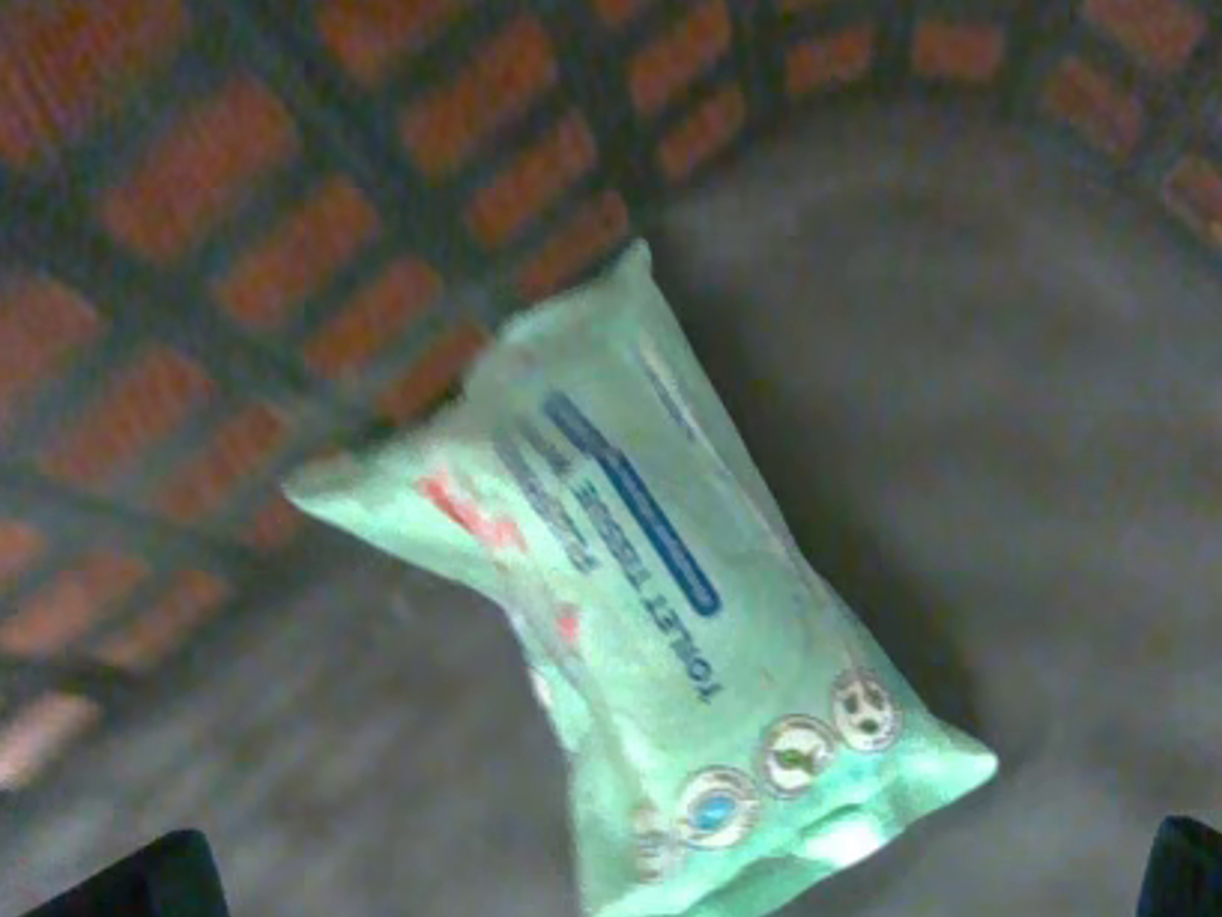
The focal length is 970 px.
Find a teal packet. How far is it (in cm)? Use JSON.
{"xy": [572, 494], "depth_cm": 16.7}
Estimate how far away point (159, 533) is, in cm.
18.7
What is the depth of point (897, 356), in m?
0.202
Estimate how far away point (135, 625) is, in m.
0.201
